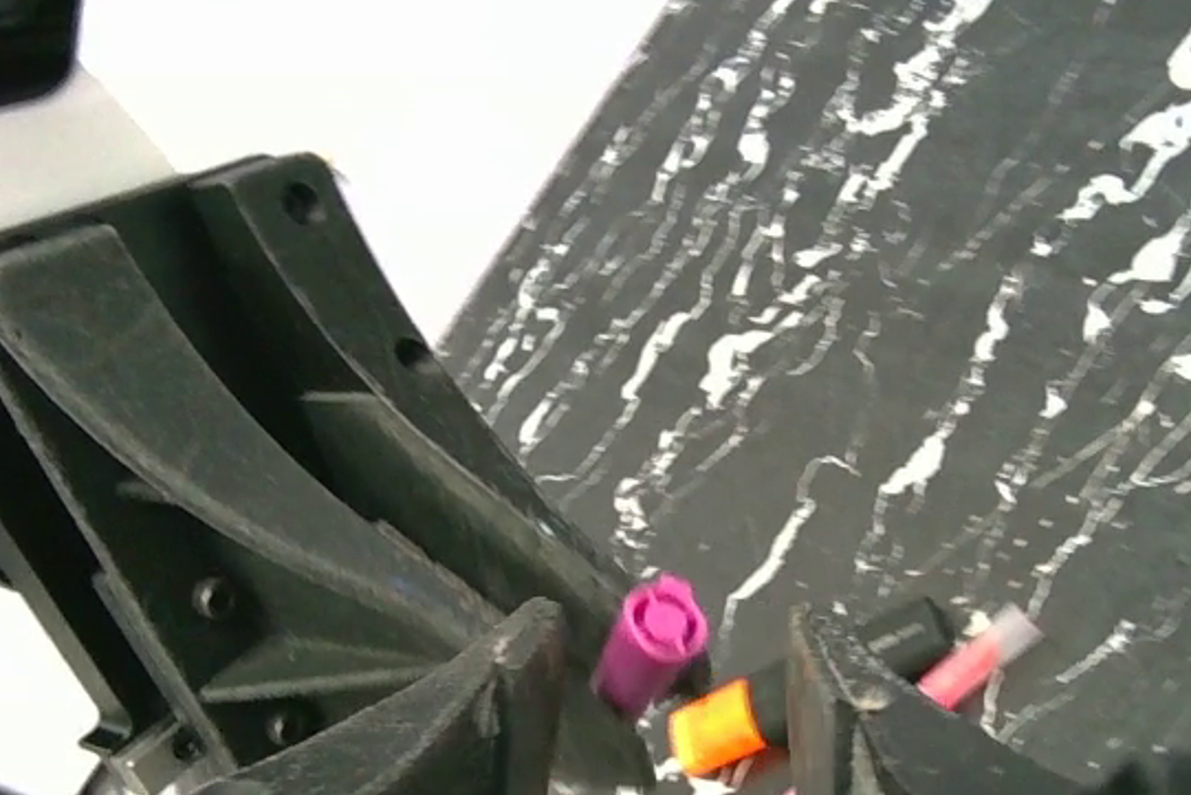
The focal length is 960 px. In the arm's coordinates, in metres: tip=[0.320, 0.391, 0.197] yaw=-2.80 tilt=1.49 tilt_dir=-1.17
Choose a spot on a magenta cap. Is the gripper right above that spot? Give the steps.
Magenta cap: pixel (657, 641)
Where the gripper would land: (669, 622)
Gap right in the picture: about 0.002 m
Gap up in the picture: about -0.006 m
Picture right, in the arm's axes = (cos(yaw), sin(yaw)) = (cos(-2.80), sin(-2.80)) = (-0.942, -0.335)
Picture up, in the arm's axes = (-sin(yaw), cos(yaw)) = (0.335, -0.942)
Move = gap right * picture right + gap up * picture up = 0.002 * (-0.942, -0.335) + (-0.006) * (0.335, -0.942) = (-0.004, 0.005) m
New position = tip + move = (0.320, 0.391) + (-0.004, 0.005) = (0.316, 0.396) m
Length of the move = sqrt((-0.004)^2 + 0.005^2) = 0.006 m
Lined up (within 0.02 m)? 0.006 < 0.02, so yes
